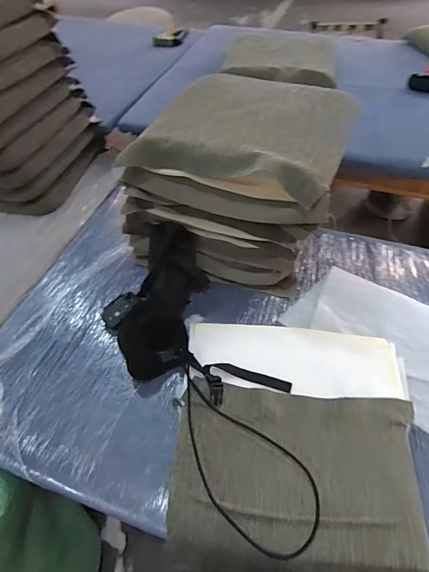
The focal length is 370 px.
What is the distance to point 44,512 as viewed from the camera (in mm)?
892

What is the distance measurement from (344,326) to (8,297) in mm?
923

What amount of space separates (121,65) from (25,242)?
92.7 centimetres

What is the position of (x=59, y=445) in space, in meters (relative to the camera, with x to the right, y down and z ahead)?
(-0.324, 0.333, 0.774)

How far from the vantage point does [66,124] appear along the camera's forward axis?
1.23 m

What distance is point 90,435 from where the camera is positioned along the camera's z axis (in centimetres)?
78.1

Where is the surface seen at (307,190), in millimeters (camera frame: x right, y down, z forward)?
(174, -178, 689)

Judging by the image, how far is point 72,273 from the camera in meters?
1.06

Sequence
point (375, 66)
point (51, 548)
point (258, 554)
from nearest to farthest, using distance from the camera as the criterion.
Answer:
point (258, 554) → point (51, 548) → point (375, 66)

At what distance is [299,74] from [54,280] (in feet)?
3.64

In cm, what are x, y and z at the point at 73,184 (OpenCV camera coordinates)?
(-51.4, -37.1, 135.5)

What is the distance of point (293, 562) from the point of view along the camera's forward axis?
0.58 meters

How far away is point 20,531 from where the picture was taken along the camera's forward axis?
835 millimetres

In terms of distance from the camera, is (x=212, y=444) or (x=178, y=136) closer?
(x=212, y=444)

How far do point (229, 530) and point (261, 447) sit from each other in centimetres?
14.5

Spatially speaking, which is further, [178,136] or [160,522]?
[178,136]

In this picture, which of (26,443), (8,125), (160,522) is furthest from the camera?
(8,125)

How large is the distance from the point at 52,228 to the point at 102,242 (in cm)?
22.3

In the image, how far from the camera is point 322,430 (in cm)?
70.8

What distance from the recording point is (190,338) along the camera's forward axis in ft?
2.80

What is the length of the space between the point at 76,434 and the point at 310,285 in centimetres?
67.5

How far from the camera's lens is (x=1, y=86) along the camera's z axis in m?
1.02
